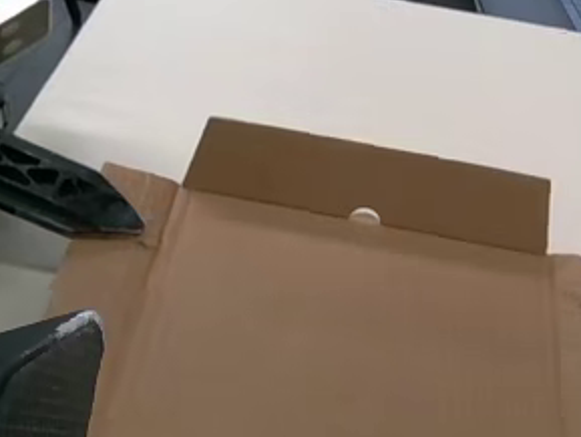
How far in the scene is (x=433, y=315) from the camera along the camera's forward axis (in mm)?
361

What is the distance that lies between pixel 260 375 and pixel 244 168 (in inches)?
4.30

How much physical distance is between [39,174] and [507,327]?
221 mm

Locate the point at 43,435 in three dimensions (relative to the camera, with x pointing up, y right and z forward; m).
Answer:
(-0.022, -0.025, 0.079)

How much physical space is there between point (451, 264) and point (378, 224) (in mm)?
41

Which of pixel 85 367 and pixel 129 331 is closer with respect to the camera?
pixel 85 367

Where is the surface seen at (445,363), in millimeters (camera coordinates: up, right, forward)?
(-64, 68, 340)

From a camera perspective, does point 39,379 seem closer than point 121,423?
Yes

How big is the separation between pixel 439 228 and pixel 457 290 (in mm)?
32

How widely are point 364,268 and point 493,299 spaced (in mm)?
64

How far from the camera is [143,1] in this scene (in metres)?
0.574

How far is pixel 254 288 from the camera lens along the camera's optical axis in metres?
0.357

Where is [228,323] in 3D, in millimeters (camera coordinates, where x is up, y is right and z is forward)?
(-46, -27, 339)

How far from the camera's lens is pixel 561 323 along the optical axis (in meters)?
0.367

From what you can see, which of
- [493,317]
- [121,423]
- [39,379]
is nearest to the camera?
[39,379]

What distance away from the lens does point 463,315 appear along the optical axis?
0.364 metres

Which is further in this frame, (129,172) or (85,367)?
(129,172)

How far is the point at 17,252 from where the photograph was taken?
14.03 inches

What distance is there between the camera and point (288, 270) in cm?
36.9

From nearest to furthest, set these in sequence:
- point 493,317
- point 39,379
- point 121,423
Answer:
point 39,379 < point 121,423 < point 493,317

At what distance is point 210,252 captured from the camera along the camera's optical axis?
36.8cm

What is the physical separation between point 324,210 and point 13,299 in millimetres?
150

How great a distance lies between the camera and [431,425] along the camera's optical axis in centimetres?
31.3
